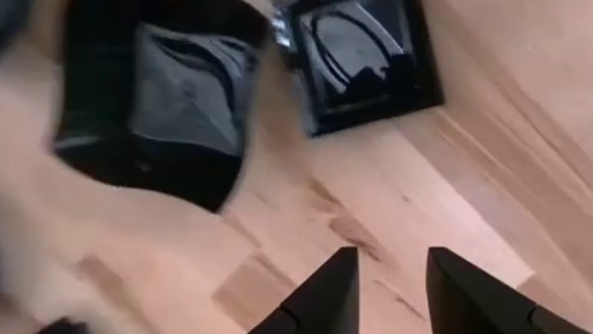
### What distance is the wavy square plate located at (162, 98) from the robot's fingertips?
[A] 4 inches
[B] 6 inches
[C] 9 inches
[B] 6 inches

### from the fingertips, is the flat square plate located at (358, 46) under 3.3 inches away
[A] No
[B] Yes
[A] No

